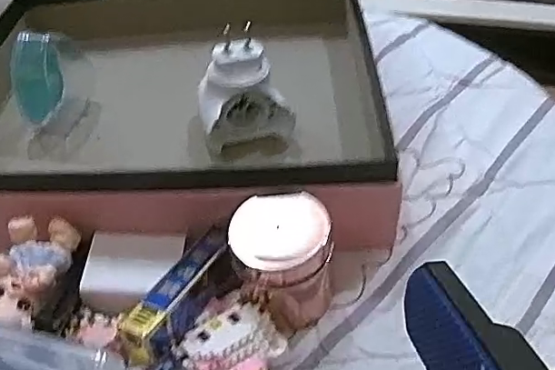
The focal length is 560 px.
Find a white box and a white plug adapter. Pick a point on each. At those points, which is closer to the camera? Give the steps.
White box: pixel (132, 262), depth ≈ 26.9 cm
White plug adapter: pixel (242, 95), depth ≈ 32.6 cm
Comparison: 26.9 < 32.6
Closer to the camera: white box
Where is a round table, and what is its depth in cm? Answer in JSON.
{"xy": [523, 185], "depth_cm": 28.1}
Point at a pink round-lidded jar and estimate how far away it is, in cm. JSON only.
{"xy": [283, 249], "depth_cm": 22.6}
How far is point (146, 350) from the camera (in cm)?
21.2
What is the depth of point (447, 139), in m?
0.322
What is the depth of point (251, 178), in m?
0.255
